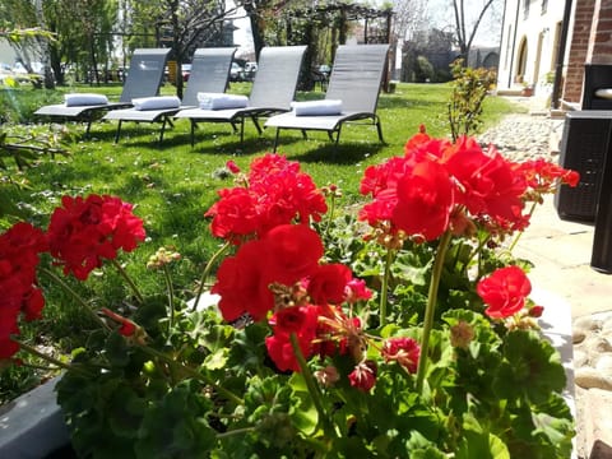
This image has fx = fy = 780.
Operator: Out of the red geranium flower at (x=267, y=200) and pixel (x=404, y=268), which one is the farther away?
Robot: pixel (x=404, y=268)
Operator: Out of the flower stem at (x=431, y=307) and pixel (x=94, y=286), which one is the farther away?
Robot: pixel (x=94, y=286)
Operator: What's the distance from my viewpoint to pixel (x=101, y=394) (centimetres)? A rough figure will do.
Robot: roughly 66cm
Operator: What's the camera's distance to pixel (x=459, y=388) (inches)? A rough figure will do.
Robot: roughly 26in
